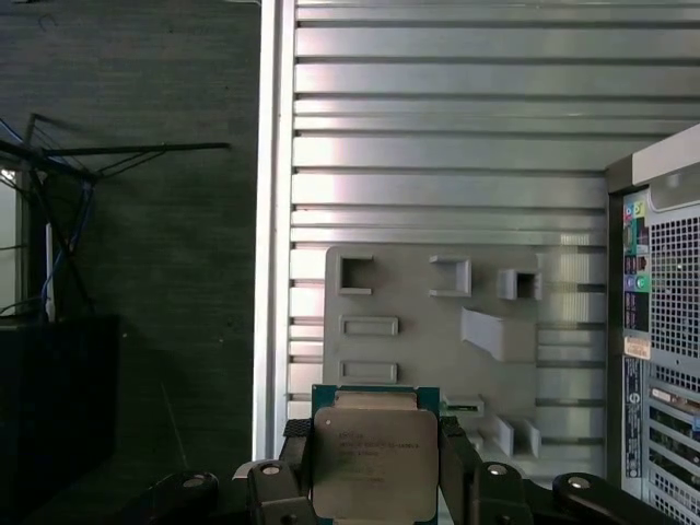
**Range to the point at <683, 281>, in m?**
0.351 m

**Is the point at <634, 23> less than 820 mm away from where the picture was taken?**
yes

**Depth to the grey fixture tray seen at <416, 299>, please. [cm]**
44.7 cm

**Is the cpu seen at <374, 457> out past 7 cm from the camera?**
yes

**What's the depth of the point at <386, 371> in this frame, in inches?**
17.2 in

